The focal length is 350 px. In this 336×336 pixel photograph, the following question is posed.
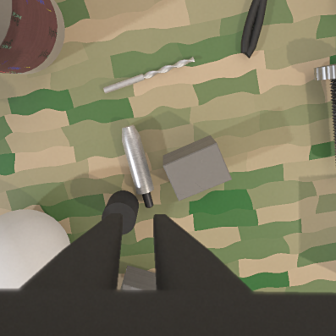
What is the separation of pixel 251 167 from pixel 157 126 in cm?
6.3

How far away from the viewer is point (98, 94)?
206 millimetres

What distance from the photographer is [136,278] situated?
22.2 centimetres

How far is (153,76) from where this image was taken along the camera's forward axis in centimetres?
20.4

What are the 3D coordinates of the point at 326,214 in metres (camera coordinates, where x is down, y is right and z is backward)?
(0.029, 0.099, -0.226)

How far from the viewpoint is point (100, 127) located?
0.21 m

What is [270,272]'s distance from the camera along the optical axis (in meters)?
0.24

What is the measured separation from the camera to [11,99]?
0.677ft

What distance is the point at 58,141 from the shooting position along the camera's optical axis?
0.699ft

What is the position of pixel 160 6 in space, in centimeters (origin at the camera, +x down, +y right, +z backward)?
(-9.2, -0.5, -19.5)

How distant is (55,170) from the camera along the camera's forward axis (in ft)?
0.71
